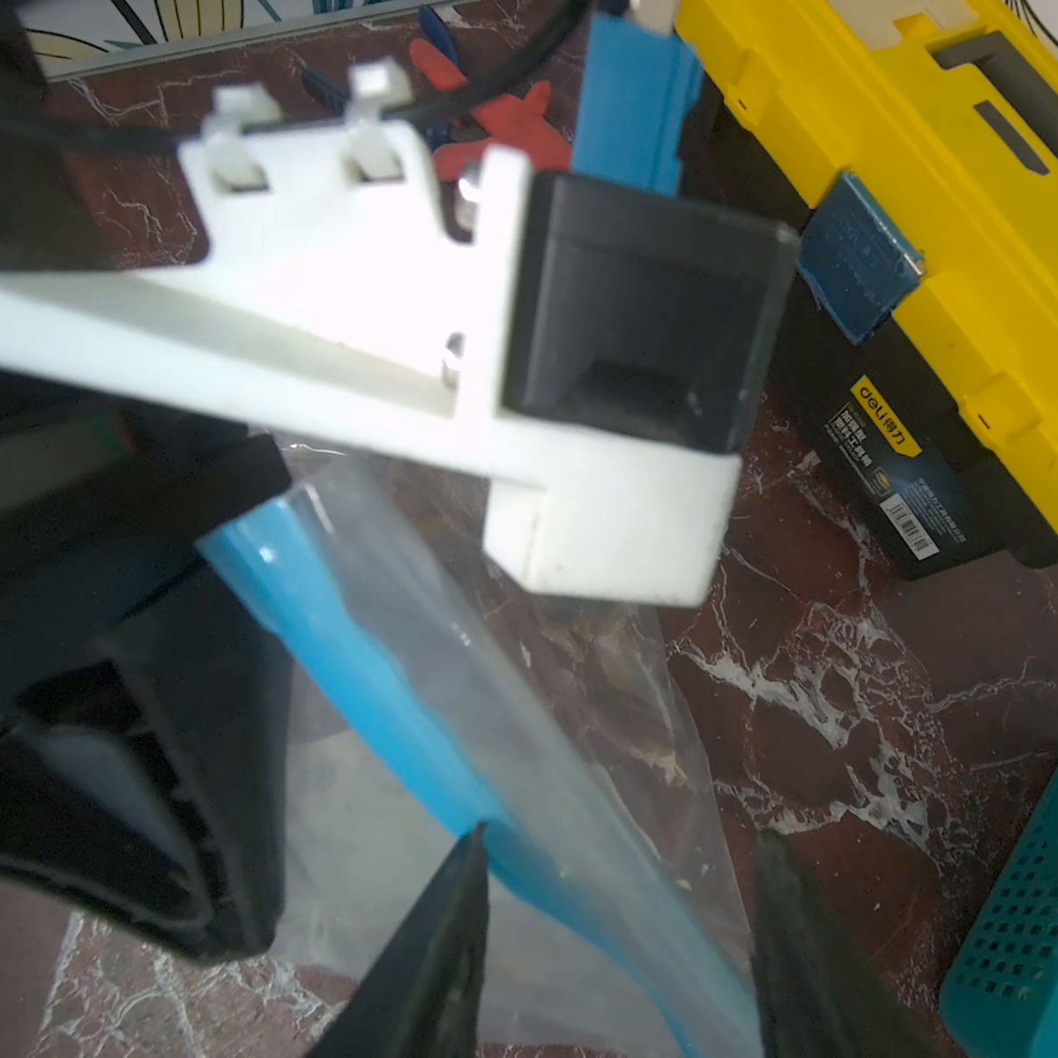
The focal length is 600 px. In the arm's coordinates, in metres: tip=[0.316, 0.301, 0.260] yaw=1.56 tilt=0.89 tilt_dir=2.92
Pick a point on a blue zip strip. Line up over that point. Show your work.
Blue zip strip: pixel (373, 697)
Going straight down, the gripper lands at: (499, 811)
Gap right in the picture ≈ -0.039 m
Gap up in the picture ≈ 0.020 m
Picture right, in the arm's axes = (cos(yaw), sin(yaw)) = (cos(1.56), sin(1.56)) = (0.011, 1.000)
Picture up, in the arm's axes = (-sin(yaw), cos(yaw)) = (-1.000, 0.011)
Move = gap right × picture right + gap up × picture up = -0.039 × (0.011, 1.000) + 0.020 × (-1.000, 0.011) = (-0.020, -0.039) m
New position = tip + move = (0.316, 0.301) + (-0.020, -0.039) = (0.296, 0.262) m
Length of the move = √((-0.020)² + (-0.039)²) = 0.044 m
Lined up to begin with (within 0.02 m)? 0.044 ≥ 0.02, so no
